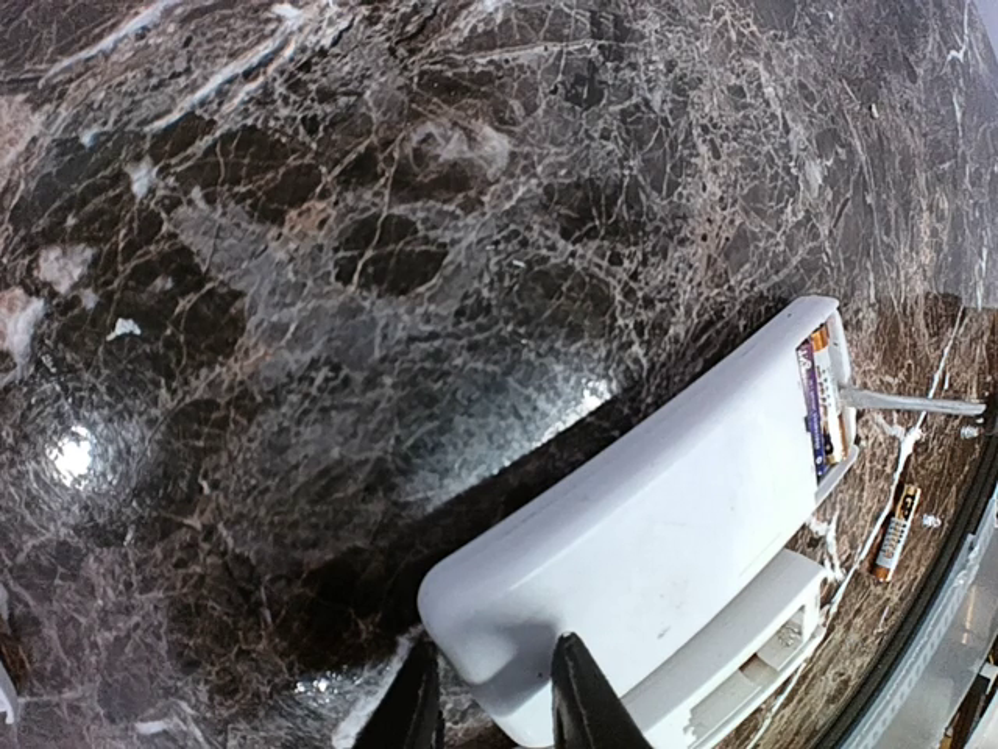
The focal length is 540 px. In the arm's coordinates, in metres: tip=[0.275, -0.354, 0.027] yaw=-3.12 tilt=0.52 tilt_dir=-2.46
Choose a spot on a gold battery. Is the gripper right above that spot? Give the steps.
Gold battery: pixel (898, 526)
Where the gripper would land: (498, 660)
Error right in the picture ~ 0.195 m
Error up in the picture ~ -0.023 m (measured in the arm's xy plane; from this camera angle, the point appears above the landing spot)
Picture right, in the arm's axes = (cos(yaw), sin(yaw)) = (cos(-3.12), sin(-3.12)) = (-1.000, -0.022)
Picture up, in the arm's axes = (-sin(yaw), cos(yaw)) = (0.022, -1.000)
Move = error right * picture right + error up * picture up = 0.195 * (-1.000, -0.022) + (-0.023) * (0.022, -1.000) = (-0.196, 0.019) m
Target = tip + move = (0.275, -0.354) + (-0.196, 0.019) = (0.079, -0.335) m
Length of the move = sqrt((-0.196)**2 + 0.019**2) = 0.197 m
Lined up (within 0.02 m)? 0.197 >= 0.02, so no
